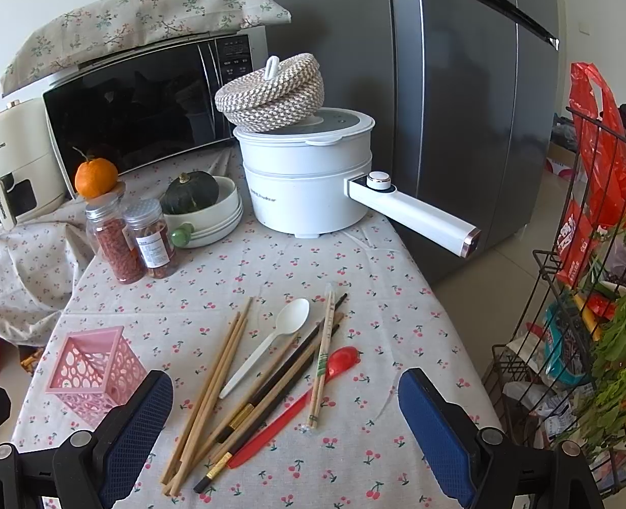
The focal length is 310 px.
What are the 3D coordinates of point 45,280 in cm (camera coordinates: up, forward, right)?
(-4.3, 54.1, -63.0)

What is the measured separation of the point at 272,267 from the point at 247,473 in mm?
302

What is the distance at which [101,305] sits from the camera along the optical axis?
0.415 meters

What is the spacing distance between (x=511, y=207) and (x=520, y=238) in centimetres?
23.3

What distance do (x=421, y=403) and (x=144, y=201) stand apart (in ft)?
1.549

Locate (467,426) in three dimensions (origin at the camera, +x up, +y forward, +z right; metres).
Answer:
(-0.049, 0.074, 0.047)

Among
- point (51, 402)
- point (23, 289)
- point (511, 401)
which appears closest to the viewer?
point (51, 402)

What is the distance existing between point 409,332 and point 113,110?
2.148 ft

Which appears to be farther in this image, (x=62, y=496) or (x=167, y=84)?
(x=167, y=84)

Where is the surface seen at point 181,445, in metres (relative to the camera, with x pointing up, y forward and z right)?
(-0.185, 0.246, -0.127)

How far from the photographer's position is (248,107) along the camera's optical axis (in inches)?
15.75

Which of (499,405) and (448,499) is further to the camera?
(499,405)

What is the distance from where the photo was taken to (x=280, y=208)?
498mm

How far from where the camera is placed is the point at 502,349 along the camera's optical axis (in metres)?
0.443

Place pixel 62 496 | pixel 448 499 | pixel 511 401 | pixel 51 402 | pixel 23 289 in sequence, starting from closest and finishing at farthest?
pixel 62 496 → pixel 448 499 → pixel 51 402 → pixel 511 401 → pixel 23 289

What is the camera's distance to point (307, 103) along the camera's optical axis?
0.419 meters

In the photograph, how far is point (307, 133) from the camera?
44.5cm

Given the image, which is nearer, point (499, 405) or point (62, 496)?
point (62, 496)

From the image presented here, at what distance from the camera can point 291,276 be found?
458 millimetres

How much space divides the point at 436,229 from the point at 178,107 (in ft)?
1.801

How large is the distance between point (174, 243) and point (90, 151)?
12.35 inches

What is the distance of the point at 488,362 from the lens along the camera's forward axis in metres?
0.652

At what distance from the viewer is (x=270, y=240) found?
533 mm
